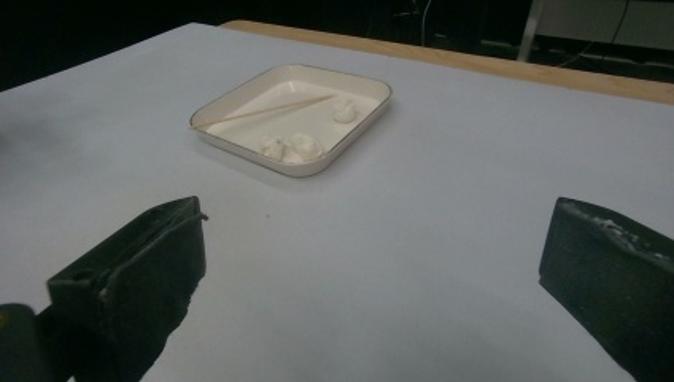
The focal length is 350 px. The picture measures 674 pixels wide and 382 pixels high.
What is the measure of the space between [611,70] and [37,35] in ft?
6.828

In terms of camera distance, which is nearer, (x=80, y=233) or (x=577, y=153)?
(x=80, y=233)

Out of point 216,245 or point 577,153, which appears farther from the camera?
point 577,153

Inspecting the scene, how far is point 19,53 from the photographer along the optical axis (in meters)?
0.512

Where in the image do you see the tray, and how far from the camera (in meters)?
[245,150], 0.273 meters

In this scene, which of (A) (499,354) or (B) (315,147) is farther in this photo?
(B) (315,147)

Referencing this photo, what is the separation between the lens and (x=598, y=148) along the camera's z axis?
26.5 cm

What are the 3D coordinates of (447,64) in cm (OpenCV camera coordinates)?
(14.5, -16.5, 45.1)

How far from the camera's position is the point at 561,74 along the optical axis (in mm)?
408

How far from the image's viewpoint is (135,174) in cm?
28.9

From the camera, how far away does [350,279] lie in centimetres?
19.7

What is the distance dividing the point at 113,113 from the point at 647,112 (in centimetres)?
51.8

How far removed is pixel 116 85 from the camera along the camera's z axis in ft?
1.419

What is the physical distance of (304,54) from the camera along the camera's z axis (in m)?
0.461

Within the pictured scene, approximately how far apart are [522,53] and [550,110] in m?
1.431

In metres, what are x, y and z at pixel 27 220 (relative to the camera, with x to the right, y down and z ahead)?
(-0.231, 0.022, 0.257)

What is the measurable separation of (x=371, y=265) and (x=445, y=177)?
0.314ft

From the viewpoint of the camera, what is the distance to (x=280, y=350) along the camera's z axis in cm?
17.0
